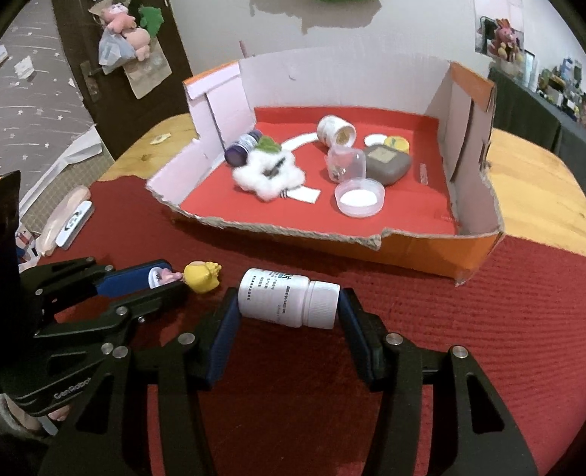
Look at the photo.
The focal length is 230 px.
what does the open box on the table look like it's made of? It looks like cardboard.
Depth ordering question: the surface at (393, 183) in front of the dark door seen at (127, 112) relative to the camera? yes
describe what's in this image A black gripper holds a small white cylindrical container over a red-covered table, in front of an open box with a red bottom holding assorted small items.
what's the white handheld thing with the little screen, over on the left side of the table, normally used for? remotely controlling an appliance
